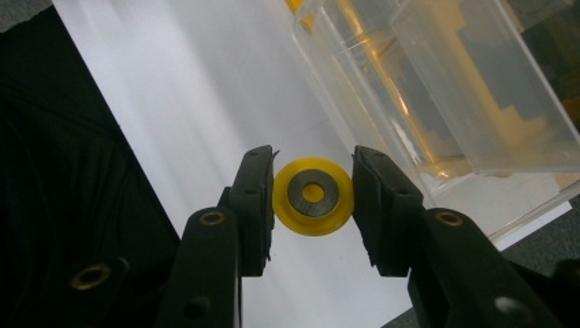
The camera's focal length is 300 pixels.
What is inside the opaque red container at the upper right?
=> The container there is clear plastic, not opaque red.
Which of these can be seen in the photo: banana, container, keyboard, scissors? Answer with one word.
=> Container
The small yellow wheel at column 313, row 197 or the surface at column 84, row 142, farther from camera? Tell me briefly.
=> The surface at column 84, row 142.
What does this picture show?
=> A black two-fingered gripper holds a round yellow object with a grey ring over a white surface, with a clear plastic container and some black fabric nearby.
